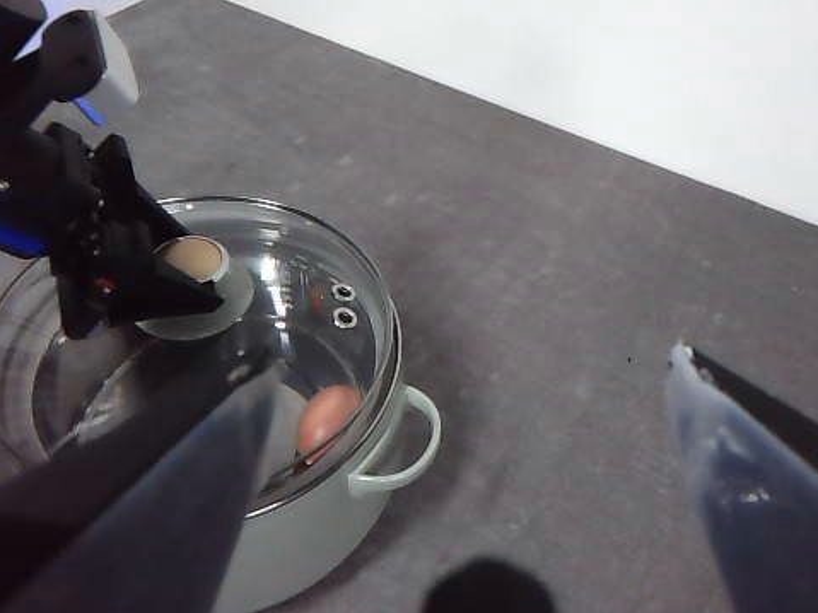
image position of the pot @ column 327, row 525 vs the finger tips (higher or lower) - lower
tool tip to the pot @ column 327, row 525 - 371 mm
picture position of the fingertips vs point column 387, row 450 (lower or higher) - higher
